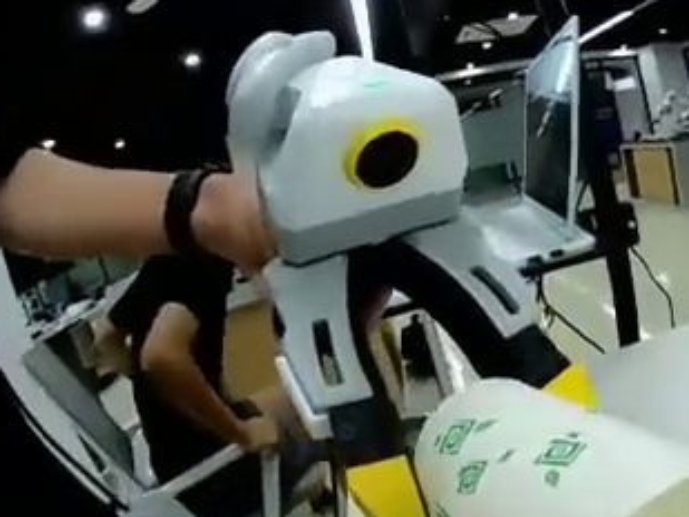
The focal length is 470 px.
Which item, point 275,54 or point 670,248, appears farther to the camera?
point 670,248

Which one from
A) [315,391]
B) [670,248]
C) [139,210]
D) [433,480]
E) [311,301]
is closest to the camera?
[433,480]

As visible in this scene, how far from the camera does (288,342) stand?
0.546 feet

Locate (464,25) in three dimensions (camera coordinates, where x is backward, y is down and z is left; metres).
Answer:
(-4.765, -2.695, -1.190)

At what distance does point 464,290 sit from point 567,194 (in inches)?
13.38

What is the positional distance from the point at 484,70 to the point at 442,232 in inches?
221.68

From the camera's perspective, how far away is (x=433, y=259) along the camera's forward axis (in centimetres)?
18.9

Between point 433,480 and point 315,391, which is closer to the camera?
point 433,480

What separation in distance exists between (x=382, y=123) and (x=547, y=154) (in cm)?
49.5

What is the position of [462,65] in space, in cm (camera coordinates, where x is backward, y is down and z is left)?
(-531.0, -240.8, -131.1)

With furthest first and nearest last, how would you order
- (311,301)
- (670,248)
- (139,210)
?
1. (670,248)
2. (139,210)
3. (311,301)

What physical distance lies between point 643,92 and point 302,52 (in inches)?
240.49

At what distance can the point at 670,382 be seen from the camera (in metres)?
0.394

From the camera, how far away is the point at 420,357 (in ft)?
6.883

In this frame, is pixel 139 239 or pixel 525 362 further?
pixel 139 239

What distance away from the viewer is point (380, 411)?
0.489 feet

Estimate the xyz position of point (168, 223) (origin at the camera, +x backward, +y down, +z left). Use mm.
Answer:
(-295, -25, 117)

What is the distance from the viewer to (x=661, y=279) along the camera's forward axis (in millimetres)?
2368

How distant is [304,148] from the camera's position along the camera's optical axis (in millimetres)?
154

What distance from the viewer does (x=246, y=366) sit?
1961 millimetres

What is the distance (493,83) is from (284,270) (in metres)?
5.781

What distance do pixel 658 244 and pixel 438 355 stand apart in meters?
2.315

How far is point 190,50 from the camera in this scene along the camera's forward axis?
12.450 ft
